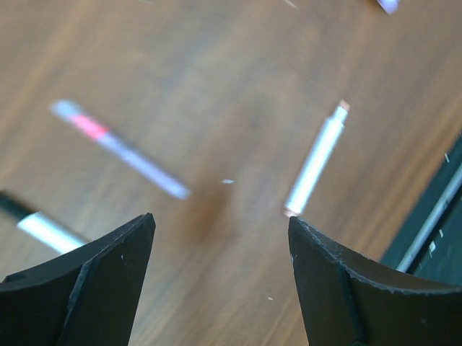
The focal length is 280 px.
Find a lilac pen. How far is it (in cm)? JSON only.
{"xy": [66, 109], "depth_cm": 21.5}
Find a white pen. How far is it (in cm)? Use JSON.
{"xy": [316, 160], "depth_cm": 24.8}
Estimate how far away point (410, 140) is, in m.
0.263
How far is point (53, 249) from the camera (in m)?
0.220
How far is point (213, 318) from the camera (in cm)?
24.2
